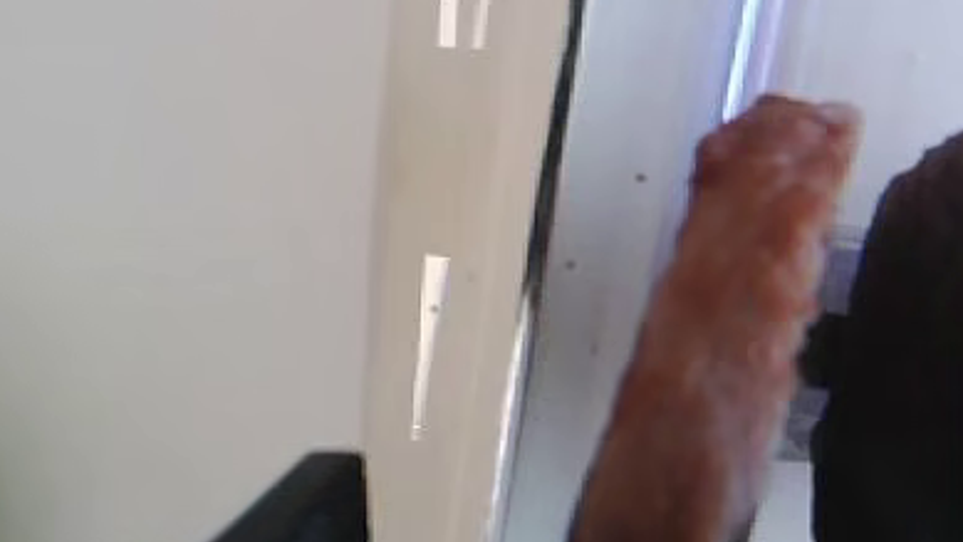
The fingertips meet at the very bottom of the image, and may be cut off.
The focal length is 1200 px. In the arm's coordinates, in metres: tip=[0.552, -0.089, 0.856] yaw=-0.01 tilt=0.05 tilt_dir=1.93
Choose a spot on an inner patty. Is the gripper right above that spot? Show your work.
Inner patty: pixel (664, 520)
Going straight down, the gripper lands at: (591, 529)
Gap right in the image ≈ 0.006 m
Gap up in the image ≈ 0.014 m
Image right, in the arm's axes = (cos(yaw), sin(yaw)) = (cos(-0.01), sin(-0.01)) = (1.000, -0.010)
Image up, in the arm's axes = (-sin(yaw), cos(yaw)) = (0.010, 1.000)
Move = gap right × image right + gap up × image up = 0.006 × (1.000, -0.010) + 0.014 × (0.010, 1.000) = (0.006, 0.014) m
New position = tip + move = (0.552, -0.089) + (0.006, 0.014) = (0.558, -0.075) m
Distance to move = √(0.006² + 0.014²) = 0.015 m
Lined up (within 0.02 m)? 0.015 < 0.02, so yes
